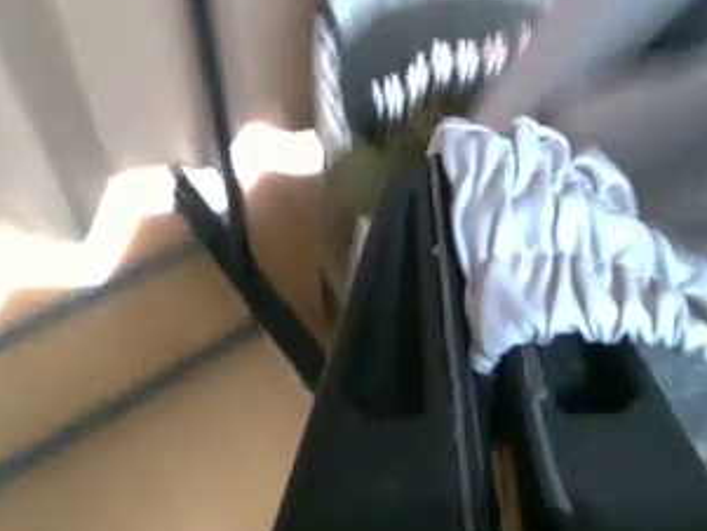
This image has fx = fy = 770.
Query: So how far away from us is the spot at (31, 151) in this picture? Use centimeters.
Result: Measured from the camera, the spot at (31, 151) is 91.2 cm away.
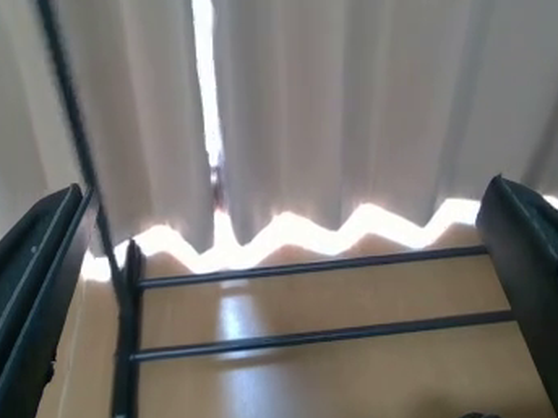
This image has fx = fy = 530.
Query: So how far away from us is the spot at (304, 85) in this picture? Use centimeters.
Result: Measured from the camera, the spot at (304, 85) is 89.4 cm away.
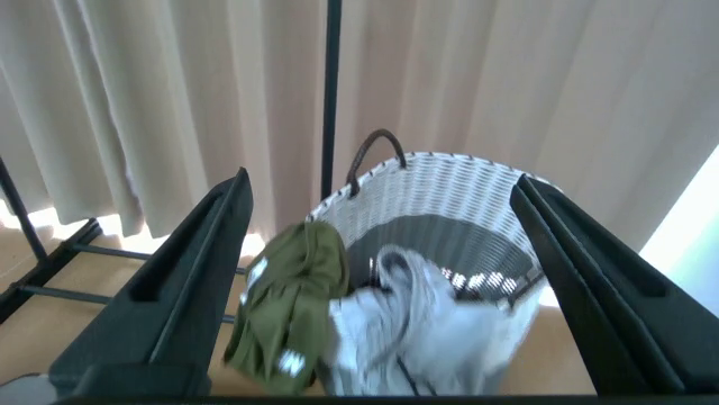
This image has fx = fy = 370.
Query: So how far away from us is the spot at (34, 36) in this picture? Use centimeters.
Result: Measured from the camera, the spot at (34, 36) is 74.3 cm away.
